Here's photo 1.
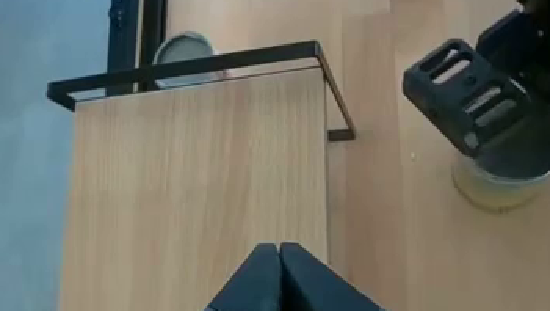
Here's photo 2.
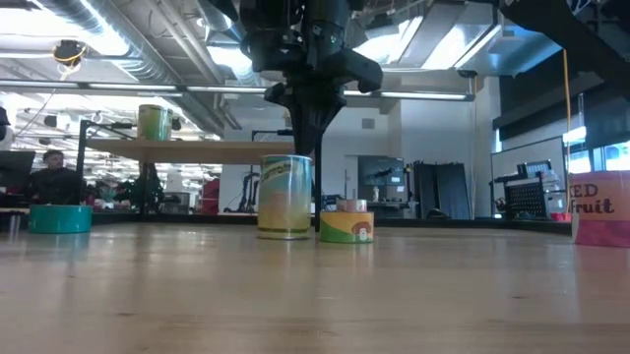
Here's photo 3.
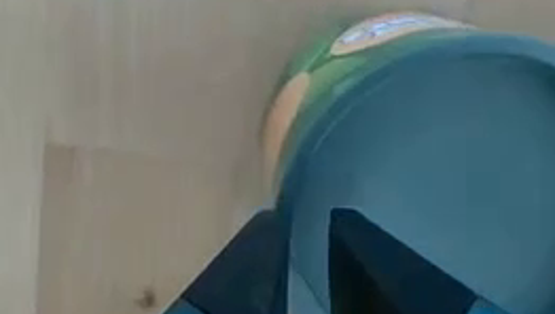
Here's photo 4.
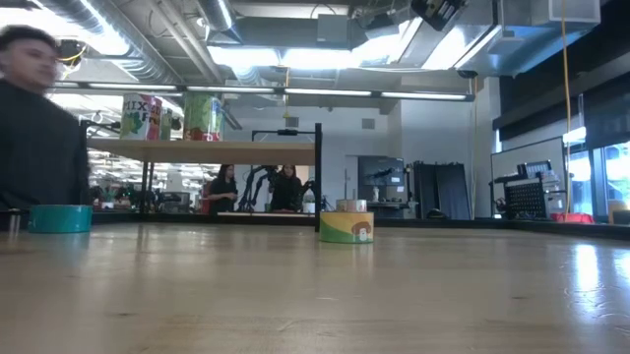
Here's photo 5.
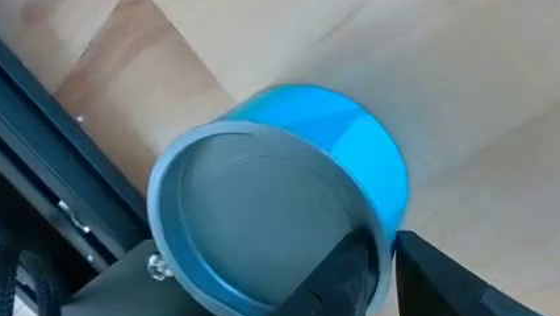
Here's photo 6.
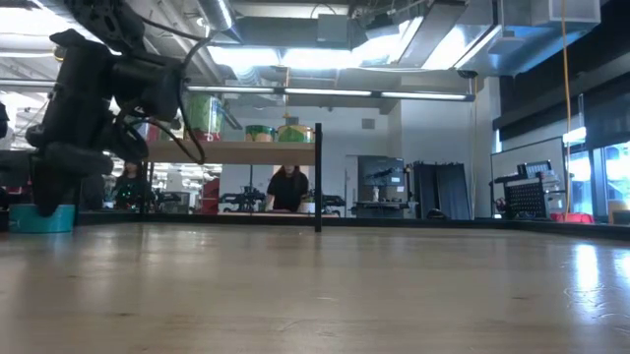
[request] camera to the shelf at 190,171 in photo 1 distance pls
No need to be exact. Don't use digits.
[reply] Three hundred fifty-two millimetres.
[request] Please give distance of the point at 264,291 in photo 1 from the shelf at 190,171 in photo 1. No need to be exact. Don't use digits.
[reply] Two hundred seventy-nine millimetres.
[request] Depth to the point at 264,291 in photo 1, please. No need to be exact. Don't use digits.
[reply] Seventy-nine millimetres.
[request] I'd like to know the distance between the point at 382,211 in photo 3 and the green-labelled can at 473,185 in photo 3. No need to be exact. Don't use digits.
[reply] Sixteen millimetres.
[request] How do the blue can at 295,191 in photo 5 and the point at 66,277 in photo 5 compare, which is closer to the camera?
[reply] The blue can at 295,191 in photo 5.
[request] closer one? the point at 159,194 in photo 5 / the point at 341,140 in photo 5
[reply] The point at 341,140 in photo 5.
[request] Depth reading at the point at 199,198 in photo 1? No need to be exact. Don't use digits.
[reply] Three hundred forty-four millimetres.
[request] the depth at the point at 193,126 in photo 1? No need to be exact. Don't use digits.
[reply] Three hundred sixty-one millimetres.
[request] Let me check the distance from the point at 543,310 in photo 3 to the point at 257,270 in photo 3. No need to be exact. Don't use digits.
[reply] Sixty-nine millimetres.
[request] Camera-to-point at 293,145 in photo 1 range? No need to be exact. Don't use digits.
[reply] Three hundred thirty-six millimetres.
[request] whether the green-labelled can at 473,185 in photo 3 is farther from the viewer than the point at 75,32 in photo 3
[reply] Nope.
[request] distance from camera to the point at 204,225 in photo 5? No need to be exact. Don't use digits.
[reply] One hundred twenty-nine millimetres.
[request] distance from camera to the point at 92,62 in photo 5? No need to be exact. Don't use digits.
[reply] One hundred fifty-six millimetres.
